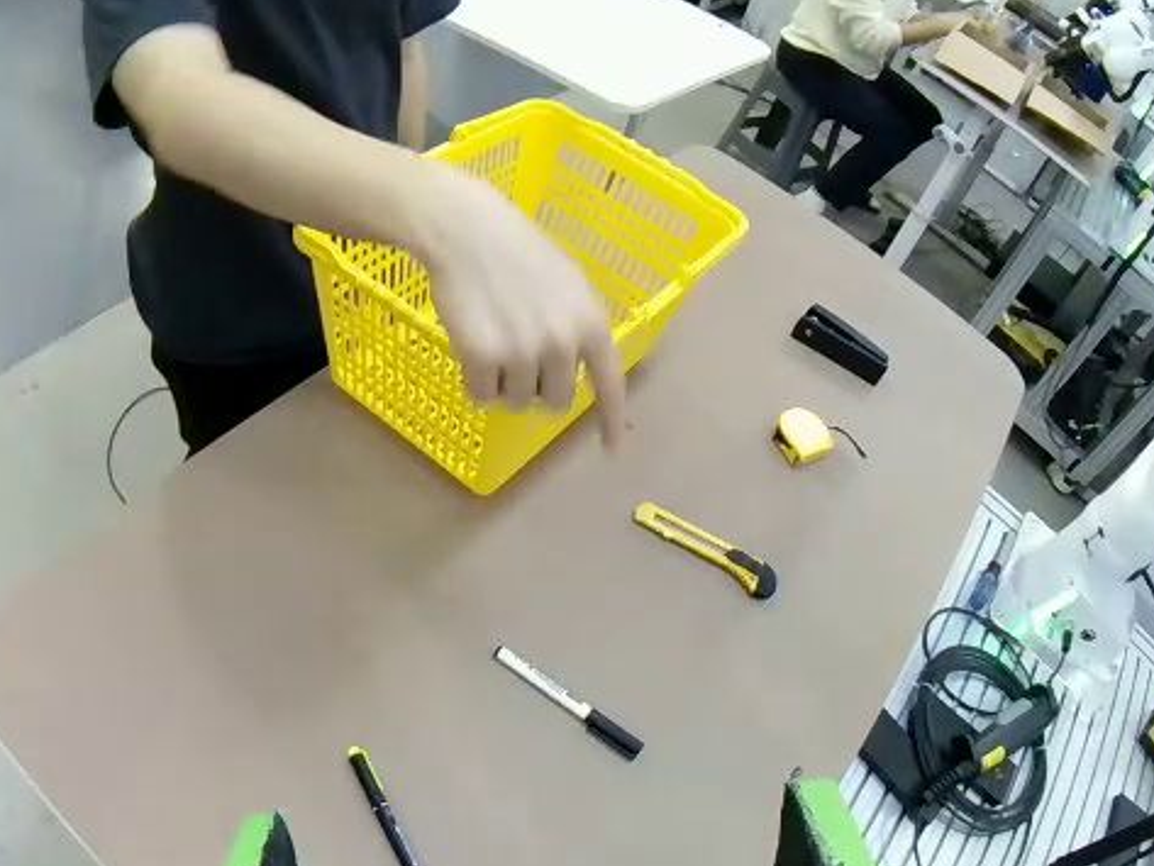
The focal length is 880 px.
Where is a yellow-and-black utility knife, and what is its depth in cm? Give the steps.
Position in the image: (706, 550)
Endpoints: (641, 504), (775, 590)
Span in pixels = √((775 - 641)² + (590 - 504)²) = 159 px
True span ≈ 14.6 cm
Depth = focal length × true span / span in pixels = 880 × 14.6 / 159 = 80.8 cm
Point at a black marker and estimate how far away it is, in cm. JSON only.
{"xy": [567, 701], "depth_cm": 68.1}
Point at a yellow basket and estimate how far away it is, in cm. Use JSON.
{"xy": [398, 345], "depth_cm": 65.8}
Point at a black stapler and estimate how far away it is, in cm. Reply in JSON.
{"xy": [842, 345], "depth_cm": 96.7}
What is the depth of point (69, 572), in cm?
64.3
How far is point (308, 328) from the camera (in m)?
0.866
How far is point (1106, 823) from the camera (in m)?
0.916
